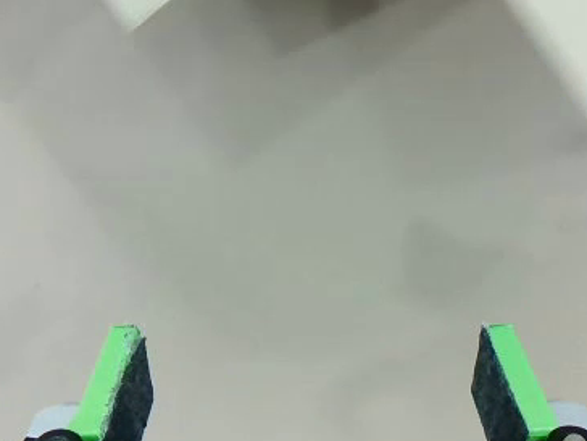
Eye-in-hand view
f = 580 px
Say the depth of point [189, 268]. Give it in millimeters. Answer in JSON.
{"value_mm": 358}
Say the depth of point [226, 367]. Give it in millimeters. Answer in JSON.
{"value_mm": 358}
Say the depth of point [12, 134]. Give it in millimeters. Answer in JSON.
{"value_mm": 360}
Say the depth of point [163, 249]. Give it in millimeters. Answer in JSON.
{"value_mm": 359}
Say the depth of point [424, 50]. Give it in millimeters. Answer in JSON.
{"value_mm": 355}
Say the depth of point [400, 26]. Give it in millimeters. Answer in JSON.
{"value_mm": 355}
